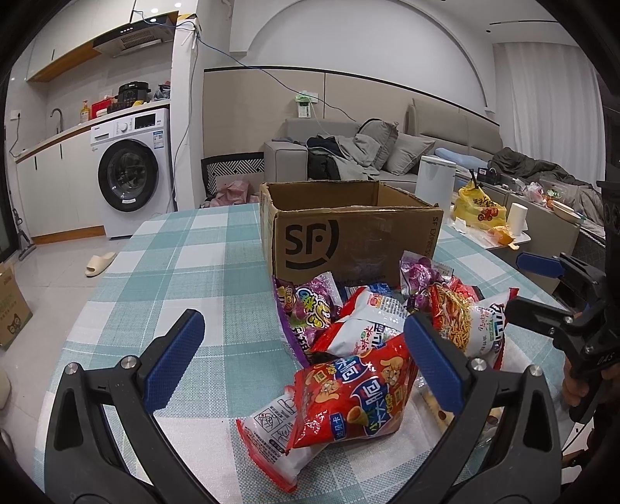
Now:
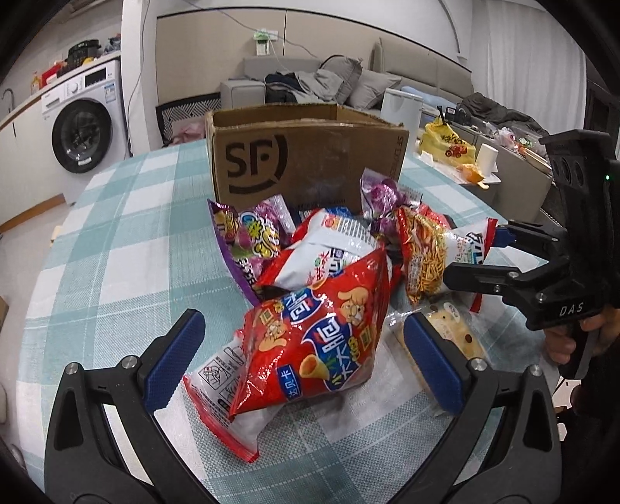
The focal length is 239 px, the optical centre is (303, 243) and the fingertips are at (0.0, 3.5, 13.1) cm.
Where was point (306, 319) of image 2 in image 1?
[355, 380]
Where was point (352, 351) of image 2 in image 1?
[387, 405]
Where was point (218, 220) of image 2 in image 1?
[279, 293]
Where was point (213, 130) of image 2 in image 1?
[275, 211]
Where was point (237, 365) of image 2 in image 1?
[288, 414]
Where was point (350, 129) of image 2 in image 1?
[393, 213]
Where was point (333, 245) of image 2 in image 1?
[376, 321]
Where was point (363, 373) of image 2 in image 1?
[394, 424]
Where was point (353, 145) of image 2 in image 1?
[394, 227]
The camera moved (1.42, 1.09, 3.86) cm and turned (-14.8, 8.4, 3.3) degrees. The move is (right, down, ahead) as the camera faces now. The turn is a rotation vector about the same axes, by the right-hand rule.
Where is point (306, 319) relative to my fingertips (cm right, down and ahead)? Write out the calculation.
Same point in image 1: (355, 380)
Lens distortion: too large to triangulate
Depth ≈ 11.4 cm
Right of the camera ≈ 0.1 cm
Down from the camera ≈ 3.8 cm
Offset = (right, down, depth) - fingertips = (0.1, 3.8, 11.4) - (0.0, 3.5, 13.1) = (0.1, 0.3, -1.7) cm
Between the fingers? yes
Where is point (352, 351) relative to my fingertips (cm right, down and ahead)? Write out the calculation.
Same point in image 1: (387, 405)
Lens distortion: too large to triangulate
Depth ≈ 11.3 cm
Right of the camera ≈ 2.5 cm
Down from the camera ≈ 5.6 cm
Offset = (right, down, depth) - fingertips = (2.5, 5.6, 11.3) - (0.0, 3.5, 13.1) = (2.5, 2.1, -1.8) cm
Between the fingers? maybe
